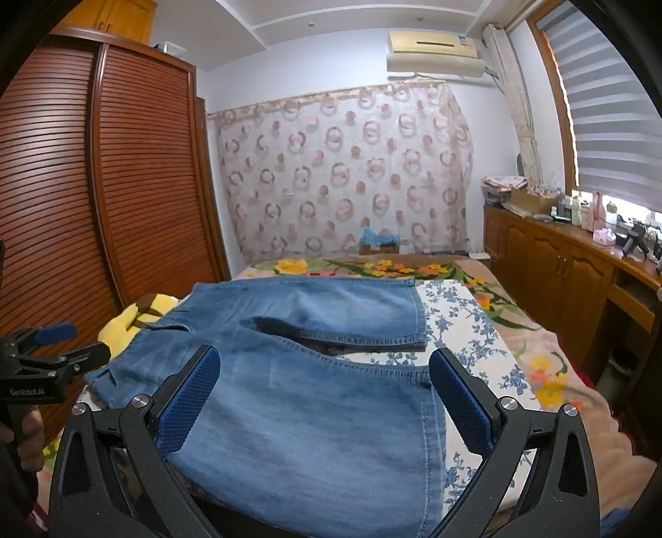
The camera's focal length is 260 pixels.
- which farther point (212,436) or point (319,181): point (319,181)
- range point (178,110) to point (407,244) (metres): 2.00
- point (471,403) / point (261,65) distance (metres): 2.71
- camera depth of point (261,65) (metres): 1.76
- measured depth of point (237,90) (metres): 1.88
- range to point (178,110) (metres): 1.01
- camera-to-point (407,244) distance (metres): 2.14
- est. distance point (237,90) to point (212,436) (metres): 2.65
